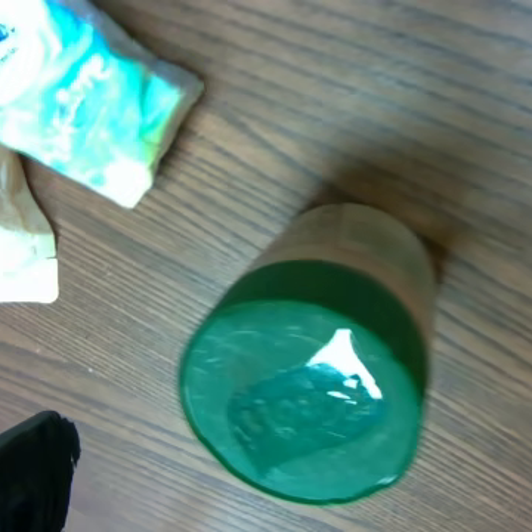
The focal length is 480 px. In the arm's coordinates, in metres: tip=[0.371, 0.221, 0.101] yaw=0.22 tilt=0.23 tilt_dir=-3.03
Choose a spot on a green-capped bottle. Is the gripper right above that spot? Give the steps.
Green-capped bottle: pixel (303, 367)
Where the gripper would land: (337, 378)
Gap right in the picture ~ -0.008 m
Gap up in the picture ~ 0.002 m
Picture right, in the arm's axes = (cos(yaw), sin(yaw)) = (cos(0.22), sin(0.22)) = (0.976, 0.218)
Picture up, in the arm's axes = (-sin(yaw), cos(yaw)) = (-0.218, 0.976)
Move = gap right * picture right + gap up * picture up = -0.008 * (0.976, 0.218) + 0.002 * (-0.218, 0.976) = (-0.008, 0.000) m
Target = tip + move = (0.371, 0.221) + (-0.008, 0.000) = (0.363, 0.221) m
Distance to move = sqrt((-0.008)**2 + 0.000**2) = 0.008 m
Lined up (within 0.02 m)? 0.008 < 0.02, so yes
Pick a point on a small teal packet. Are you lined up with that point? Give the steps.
Small teal packet: pixel (48, 80)
Where the gripper would land: (337, 378)
Gap right in the picture ~ -0.106 m
Gap up in the picture ~ 0.064 m
Picture right, in the arm's axes = (cos(yaw), sin(yaw)) = (cos(0.22), sin(0.22)) = (0.976, 0.218)
Picture up, in the arm's axes = (-sin(yaw), cos(yaw)) = (-0.218, 0.976)
Move = gap right * picture right + gap up * picture up = -0.106 * (0.976, 0.218) + 0.064 * (-0.218, 0.976) = (-0.117, 0.039) m
Target = tip + move = (0.371, 0.221) + (-0.117, 0.039) = (0.254, 0.260) m
Distance to move = sqrt((-0.117)**2 + 0.039**2) = 0.123 m
Lined up (within 0.02 m)? 0.123 >= 0.02, so no
